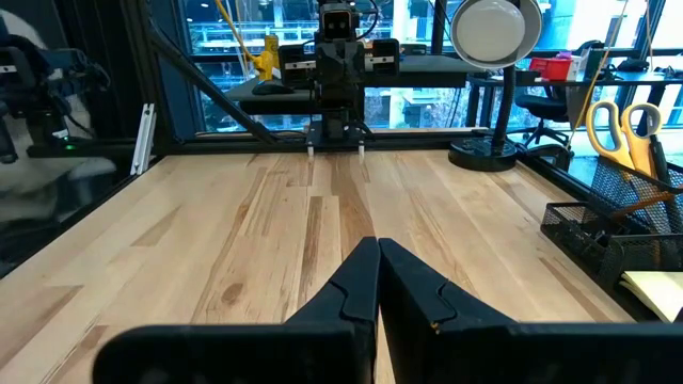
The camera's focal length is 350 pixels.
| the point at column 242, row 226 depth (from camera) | 458 millimetres |
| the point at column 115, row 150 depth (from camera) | 699 millimetres |
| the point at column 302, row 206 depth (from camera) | 513 millimetres |
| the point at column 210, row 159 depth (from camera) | 709 millimetres |
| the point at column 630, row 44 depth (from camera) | 3254 millimetres |
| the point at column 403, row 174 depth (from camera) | 627 millimetres |
